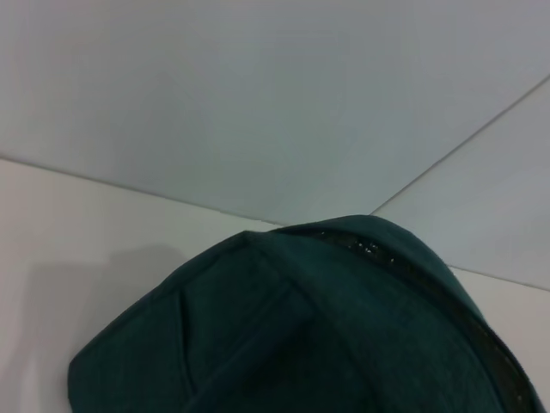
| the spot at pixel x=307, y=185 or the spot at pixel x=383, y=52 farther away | the spot at pixel x=307, y=185 |
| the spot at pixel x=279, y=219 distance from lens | 50.2 cm |
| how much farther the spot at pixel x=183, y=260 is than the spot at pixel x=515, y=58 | 5.6 cm |
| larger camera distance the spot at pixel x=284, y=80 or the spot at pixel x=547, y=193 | the spot at pixel x=547, y=193 |
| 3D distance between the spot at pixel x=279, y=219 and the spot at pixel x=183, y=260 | 11.7 cm |
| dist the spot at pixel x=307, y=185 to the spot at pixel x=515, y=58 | 18.5 cm |
